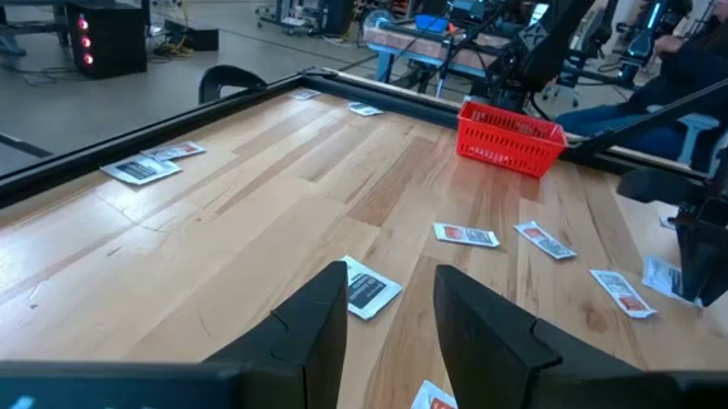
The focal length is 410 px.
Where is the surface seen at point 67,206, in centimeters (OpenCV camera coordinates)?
(-25.9, 0.2, 35.5)

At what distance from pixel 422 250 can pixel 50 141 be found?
7.444 ft

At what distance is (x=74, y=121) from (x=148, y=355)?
2500 millimetres

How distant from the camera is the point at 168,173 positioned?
42.3 centimetres

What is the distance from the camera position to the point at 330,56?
3880 millimetres

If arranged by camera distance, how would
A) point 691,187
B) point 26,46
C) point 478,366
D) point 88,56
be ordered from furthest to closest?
1. point 26,46
2. point 88,56
3. point 691,187
4. point 478,366

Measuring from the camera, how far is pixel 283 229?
0.375 meters

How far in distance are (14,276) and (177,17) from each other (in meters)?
3.910

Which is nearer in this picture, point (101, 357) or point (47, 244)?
point (101, 357)

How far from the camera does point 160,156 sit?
44.8 cm

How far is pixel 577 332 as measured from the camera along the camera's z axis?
1.055ft

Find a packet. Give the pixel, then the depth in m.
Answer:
[367,291], 0.321 m

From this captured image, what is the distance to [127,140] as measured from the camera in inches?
17.33

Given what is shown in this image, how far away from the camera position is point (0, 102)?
7.428ft

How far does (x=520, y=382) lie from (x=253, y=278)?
274 millimetres

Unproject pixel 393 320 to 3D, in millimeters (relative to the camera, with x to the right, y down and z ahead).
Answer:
(21, 85, 298)

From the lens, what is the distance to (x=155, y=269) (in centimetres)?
30.4

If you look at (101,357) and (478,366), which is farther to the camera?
(101,357)
